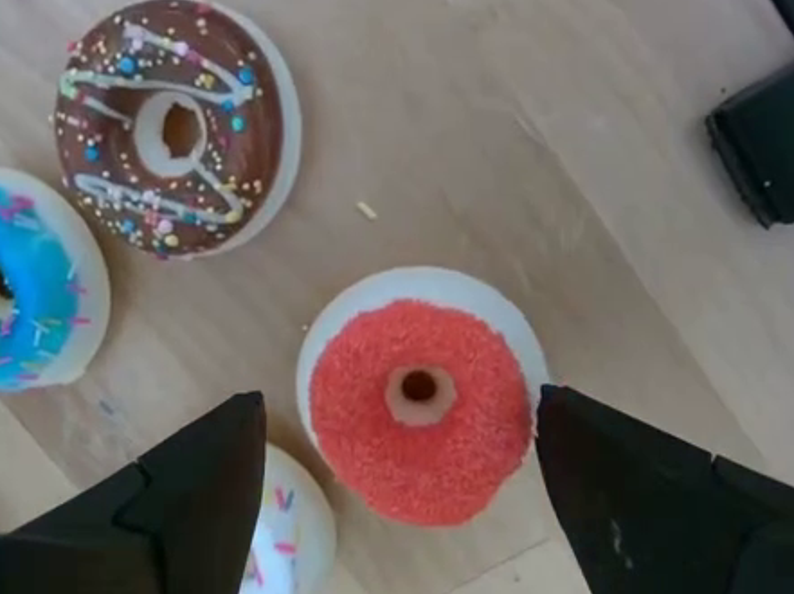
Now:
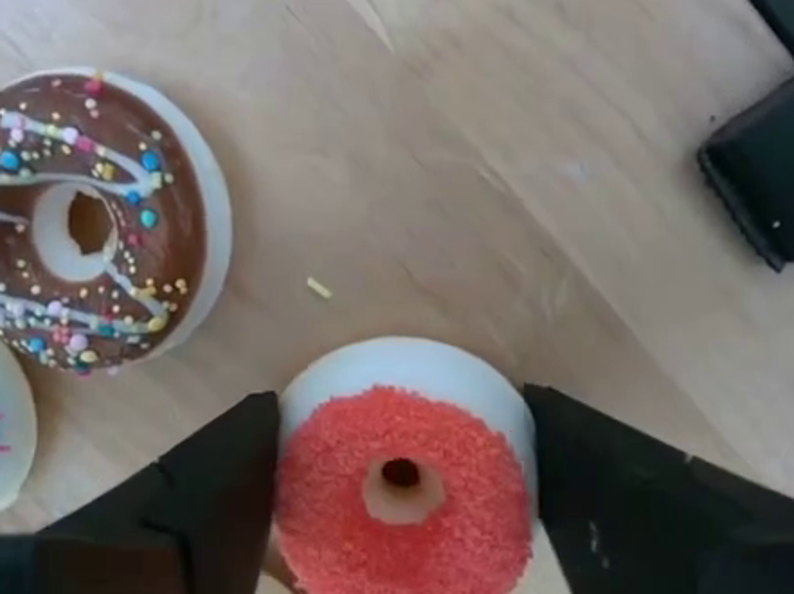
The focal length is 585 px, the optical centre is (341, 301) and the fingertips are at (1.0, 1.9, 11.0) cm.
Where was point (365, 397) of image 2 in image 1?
[388, 309]
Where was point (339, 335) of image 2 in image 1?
[380, 253]
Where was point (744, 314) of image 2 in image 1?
[734, 266]
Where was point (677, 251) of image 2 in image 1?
[681, 204]
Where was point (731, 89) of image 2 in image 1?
[742, 65]
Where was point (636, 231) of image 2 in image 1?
[648, 183]
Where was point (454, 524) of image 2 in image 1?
[465, 414]
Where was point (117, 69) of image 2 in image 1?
[222, 1]
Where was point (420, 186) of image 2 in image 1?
[465, 128]
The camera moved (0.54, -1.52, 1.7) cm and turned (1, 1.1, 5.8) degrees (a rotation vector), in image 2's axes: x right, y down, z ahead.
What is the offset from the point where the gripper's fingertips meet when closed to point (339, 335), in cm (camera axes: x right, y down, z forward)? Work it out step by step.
Same point in image 1: (380, 253)
Lens distortion: small
Corrected for the turn = (380, 253) rotated by (-1, -1.1, -5.8) degrees = (364, 260)
Parallax in y = 260 − 335 = -75 px
Pixels from centre = 260 − 301 = -41 px
Depth = (focal length × move down − pixels from centre × move ahead) / parallax = (585 × (-1.52) − (-41) × 1.7) / (-75) = (-889.2 − (-69.7)) / (-75) = -819.5 / (-75) = 10.9 cm
Right of the camera = (x − centre x) × depth / focal length = (339 − 341) × 10.9 / 585 = 0.0 cm
Down from the camera = (y − centre y) × depth / focal length = (335 − 301) × 10.9 / 585 = 0.6 cm
Offset = (right, down, depth) − fingertips = (0.0, 0.6, 10.9) − (1.0, 1.9, 11.0) = (-1.0, -1.3, -0.1) cm
Between the fingers? maybe
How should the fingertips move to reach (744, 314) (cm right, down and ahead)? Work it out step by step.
Same point in image 1: (734, 266)
Lens distortion: small
Corrected for the turn = (734, 266) rotated by (-1, -1.1, -5.8) degrees = (712, 238)
Parallax in y = 238 − 314 = -76 px
Pixels from centre = 238 − 301 = -63 px
Depth = (focal length × move down − pixels from centre × move ahead) / parallax = (585 × (-1.52) − (-63) × 1.7) / (-76) = (-889.2 − (-107.1)) / (-76) = -782.1 / (-76) = 10.3 cm
Right of the camera = (x − centre x) × depth / focal length = (744 − 341) × 10.3 / 585 = 7.1 cm
Down from the camera = (y − centre y) × depth / focal length = (314 − 301) × 10.3 / 585 = 0.2 cm
Offset = (right, down, depth) − fingertips = (7.1, 0.2, 10.3) − (1.0, 1.9, 11.0) = (6.1, -1.7, -0.7) cm
Between the fingers? no
